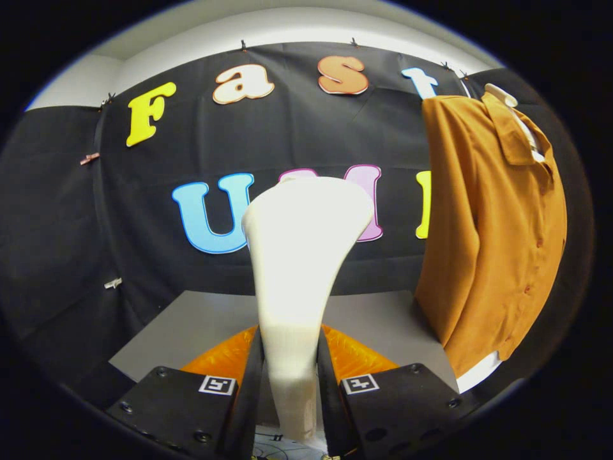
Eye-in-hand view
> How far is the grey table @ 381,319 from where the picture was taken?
Approximately 323mm
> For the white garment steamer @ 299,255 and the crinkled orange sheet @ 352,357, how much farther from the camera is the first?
Approximately 33mm
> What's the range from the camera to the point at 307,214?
Approximately 131mm
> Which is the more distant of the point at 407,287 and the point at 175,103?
The point at 407,287
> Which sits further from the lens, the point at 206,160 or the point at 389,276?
The point at 389,276
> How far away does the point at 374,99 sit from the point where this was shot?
Approximately 635mm
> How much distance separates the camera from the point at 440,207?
Approximately 235mm
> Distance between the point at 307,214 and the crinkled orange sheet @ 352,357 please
Approximately 100mm
